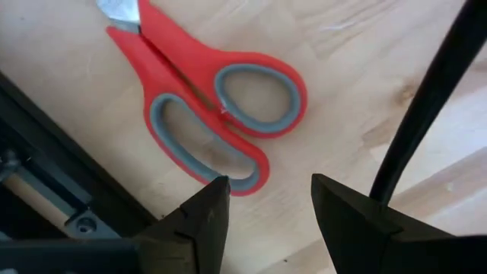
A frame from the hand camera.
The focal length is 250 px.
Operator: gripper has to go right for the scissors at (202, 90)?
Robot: No
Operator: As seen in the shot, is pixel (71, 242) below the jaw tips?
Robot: Yes
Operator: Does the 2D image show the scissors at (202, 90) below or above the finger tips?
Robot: Above
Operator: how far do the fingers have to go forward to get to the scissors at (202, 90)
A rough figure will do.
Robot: About 3 cm
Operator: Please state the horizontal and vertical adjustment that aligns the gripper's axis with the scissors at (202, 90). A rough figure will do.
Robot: 3 cm left, 4 cm up
